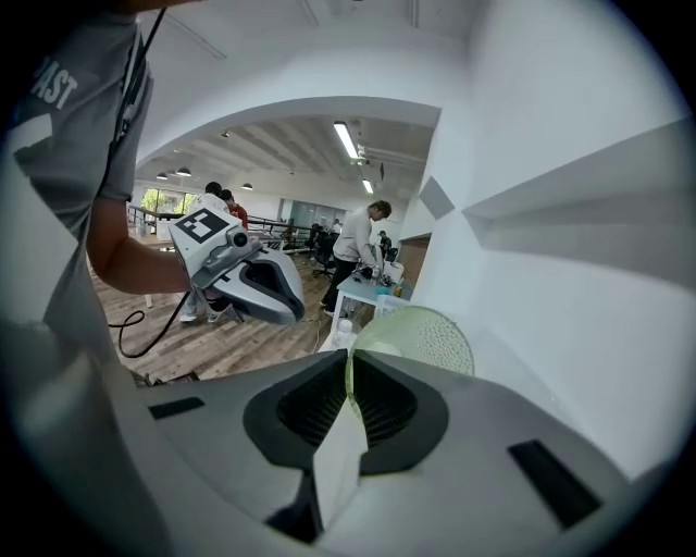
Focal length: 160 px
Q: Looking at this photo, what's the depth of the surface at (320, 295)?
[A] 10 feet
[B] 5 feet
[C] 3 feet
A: [A] 10 feet
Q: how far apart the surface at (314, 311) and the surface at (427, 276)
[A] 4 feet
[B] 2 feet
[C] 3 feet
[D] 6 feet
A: [D] 6 feet
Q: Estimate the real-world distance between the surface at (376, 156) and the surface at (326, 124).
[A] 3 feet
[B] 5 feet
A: [B] 5 feet
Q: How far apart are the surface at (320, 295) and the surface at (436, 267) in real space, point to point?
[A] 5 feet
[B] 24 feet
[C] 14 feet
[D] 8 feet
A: [D] 8 feet
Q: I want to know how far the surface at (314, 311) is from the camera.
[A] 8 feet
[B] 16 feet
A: [A] 8 feet
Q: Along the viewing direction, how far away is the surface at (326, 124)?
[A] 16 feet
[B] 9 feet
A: [B] 9 feet
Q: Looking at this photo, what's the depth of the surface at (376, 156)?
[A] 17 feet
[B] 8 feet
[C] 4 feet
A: [B] 8 feet
